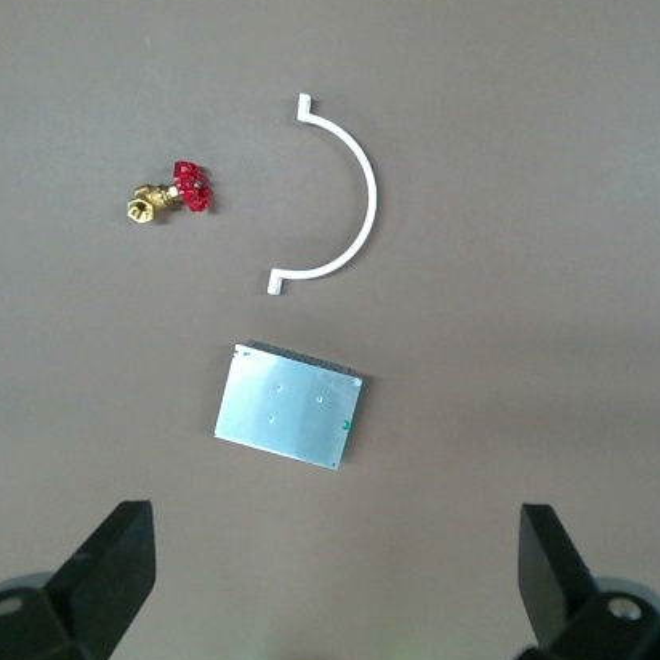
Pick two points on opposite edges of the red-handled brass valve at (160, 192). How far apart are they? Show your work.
True size ~ 7.4 cm
Edge pixels: (134, 198), (207, 182)
Apparent size = sqrt((207 - 134)**2 + (198 - 182)**2) = 75 px
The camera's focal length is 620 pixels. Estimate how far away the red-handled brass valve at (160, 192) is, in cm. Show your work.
Depth = focal length * true size / apparent size = 620 * 7.4 / 75 = 61.2 cm
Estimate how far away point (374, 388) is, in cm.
65.1
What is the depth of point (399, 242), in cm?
63.2
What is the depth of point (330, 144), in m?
0.622
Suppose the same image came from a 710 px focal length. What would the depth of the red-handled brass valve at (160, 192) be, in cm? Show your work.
Depth = focal length * true size / apparent size = 710 * 7.4 / 75 = 70.1 cm
